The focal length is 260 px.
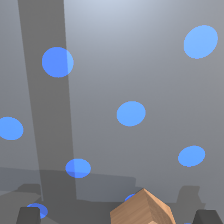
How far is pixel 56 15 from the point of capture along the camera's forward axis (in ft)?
0.318

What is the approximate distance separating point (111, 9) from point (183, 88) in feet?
0.152

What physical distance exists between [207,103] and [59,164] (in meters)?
0.076

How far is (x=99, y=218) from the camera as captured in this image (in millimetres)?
154

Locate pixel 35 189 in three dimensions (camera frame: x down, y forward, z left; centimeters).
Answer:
(4.3, 13.9, 4.2)

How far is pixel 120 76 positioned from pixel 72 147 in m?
0.043

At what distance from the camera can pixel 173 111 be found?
12.3 centimetres

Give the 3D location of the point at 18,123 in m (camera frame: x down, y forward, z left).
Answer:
(0.005, 0.118, 0.044)

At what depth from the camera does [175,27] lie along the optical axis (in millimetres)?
105

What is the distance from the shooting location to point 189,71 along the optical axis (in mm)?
114

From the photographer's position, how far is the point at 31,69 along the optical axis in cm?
10.6

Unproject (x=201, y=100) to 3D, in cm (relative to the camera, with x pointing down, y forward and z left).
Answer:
(-0.5, 12.2, -3.9)

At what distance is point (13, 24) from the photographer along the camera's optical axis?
0.317 ft

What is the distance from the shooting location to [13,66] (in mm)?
105

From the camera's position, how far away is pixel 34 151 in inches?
4.98
